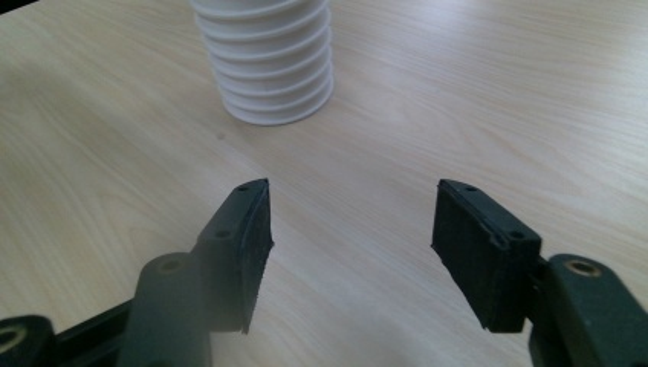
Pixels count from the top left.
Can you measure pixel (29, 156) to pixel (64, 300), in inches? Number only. 5.1
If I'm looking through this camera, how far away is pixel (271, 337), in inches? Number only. 5.8
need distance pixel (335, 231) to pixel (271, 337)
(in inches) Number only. 2.4
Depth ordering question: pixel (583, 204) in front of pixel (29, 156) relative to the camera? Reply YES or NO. YES
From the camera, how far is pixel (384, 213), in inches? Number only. 7.2
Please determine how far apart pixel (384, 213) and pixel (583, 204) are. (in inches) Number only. 4.2
